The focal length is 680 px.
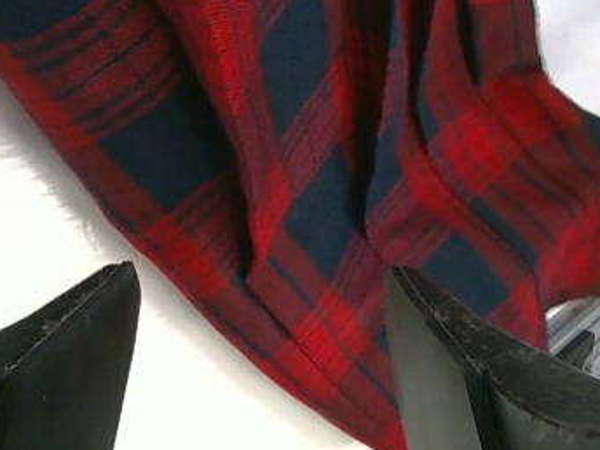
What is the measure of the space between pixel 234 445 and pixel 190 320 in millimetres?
75

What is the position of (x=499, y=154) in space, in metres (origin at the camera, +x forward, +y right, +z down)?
(0.356, 0.104, -0.037)

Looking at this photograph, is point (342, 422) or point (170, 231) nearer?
point (170, 231)

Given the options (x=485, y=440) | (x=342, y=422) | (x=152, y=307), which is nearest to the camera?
(x=485, y=440)

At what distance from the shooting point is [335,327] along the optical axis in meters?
0.28

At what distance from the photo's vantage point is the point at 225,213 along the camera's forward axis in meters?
0.22

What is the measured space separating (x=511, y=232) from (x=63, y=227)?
228 millimetres

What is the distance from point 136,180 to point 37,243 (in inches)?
1.59

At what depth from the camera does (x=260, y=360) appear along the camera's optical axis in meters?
0.27

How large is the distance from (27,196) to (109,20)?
0.07 metres

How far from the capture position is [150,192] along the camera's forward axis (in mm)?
202

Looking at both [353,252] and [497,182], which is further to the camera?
[497,182]

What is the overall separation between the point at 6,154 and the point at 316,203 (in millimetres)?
115

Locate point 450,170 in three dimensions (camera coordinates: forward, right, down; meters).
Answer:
(0.341, 0.075, -0.027)

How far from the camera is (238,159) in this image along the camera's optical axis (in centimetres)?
20.4

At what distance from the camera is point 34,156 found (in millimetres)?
201

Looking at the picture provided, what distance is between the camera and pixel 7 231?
0.660 feet

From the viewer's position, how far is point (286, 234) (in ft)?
0.82

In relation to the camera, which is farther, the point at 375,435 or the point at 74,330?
the point at 375,435

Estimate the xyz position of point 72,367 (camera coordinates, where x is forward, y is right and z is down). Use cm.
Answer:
(10.3, -3.4, 2.1)

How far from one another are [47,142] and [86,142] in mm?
27

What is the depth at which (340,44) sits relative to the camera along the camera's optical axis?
237 millimetres

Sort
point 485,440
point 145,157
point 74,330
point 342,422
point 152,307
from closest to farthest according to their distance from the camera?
point 485,440, point 74,330, point 145,157, point 152,307, point 342,422
